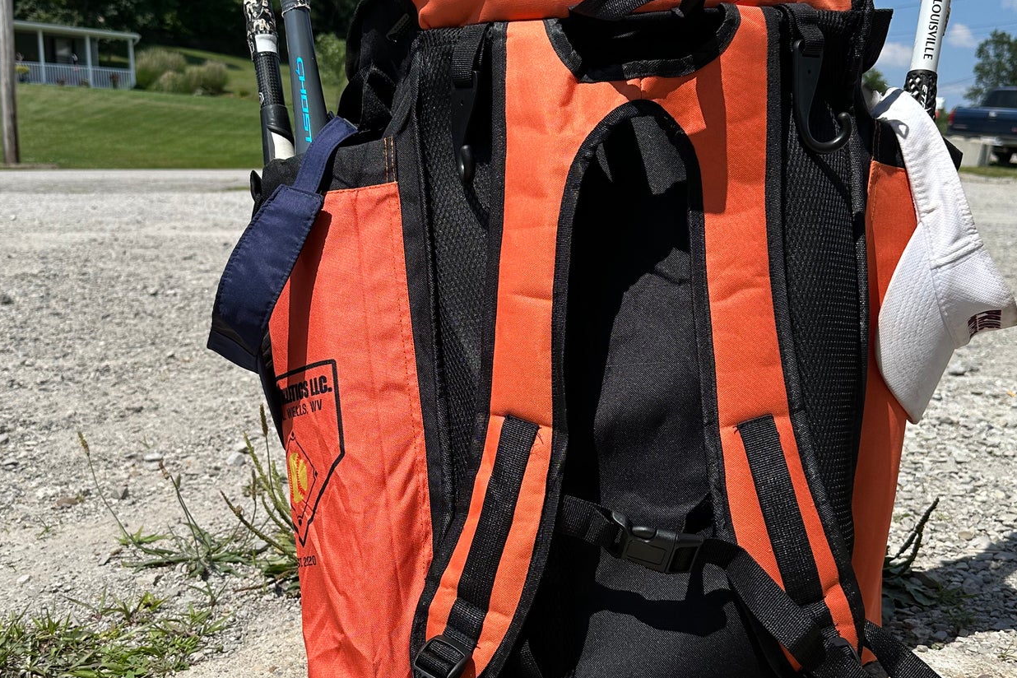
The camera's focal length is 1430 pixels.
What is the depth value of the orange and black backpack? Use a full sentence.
Seen from the camera, the orange and black backpack lies at a depth of 89.7 centimetres.
